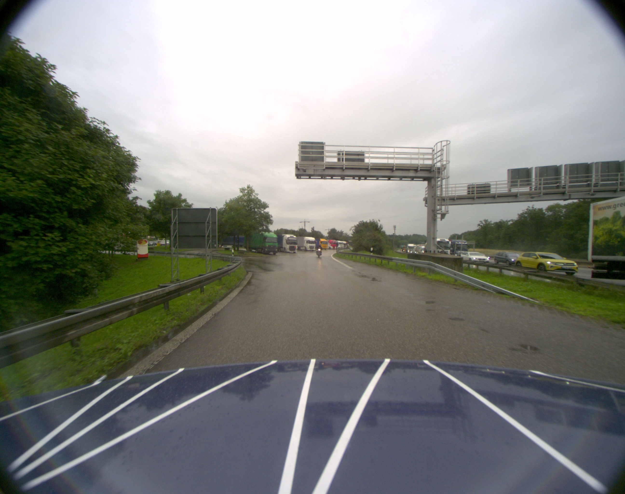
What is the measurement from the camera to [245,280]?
1097 cm

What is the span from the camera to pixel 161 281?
660 inches

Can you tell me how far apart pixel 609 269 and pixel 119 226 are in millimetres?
21286

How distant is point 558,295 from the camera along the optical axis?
722 centimetres

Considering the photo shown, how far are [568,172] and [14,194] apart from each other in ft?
97.9

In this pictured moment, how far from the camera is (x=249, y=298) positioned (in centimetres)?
734

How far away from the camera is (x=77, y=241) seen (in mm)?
4734

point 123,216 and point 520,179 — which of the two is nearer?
point 123,216

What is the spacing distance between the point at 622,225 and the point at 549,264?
22.9ft

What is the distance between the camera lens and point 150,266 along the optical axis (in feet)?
80.0

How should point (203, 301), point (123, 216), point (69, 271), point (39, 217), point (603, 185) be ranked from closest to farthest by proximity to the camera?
point (39, 217) < point (69, 271) < point (203, 301) < point (123, 216) < point (603, 185)

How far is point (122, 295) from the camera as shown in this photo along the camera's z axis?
1591cm

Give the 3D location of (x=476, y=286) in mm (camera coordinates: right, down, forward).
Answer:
(5796, 1307, 7831)

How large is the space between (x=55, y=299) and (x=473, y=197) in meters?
24.9

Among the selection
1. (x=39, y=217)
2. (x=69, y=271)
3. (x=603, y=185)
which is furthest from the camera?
(x=603, y=185)

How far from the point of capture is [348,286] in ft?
28.8

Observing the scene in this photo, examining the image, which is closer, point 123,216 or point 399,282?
point 123,216

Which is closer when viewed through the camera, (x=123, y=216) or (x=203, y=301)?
(x=203, y=301)

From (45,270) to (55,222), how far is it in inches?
36.4

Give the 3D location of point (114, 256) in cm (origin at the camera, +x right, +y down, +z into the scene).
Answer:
(-650, 24, 717)

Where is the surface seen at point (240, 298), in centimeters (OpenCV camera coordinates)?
(-245, 163, 733)

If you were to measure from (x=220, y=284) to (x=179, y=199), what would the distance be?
4335cm

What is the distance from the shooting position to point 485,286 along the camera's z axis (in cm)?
838
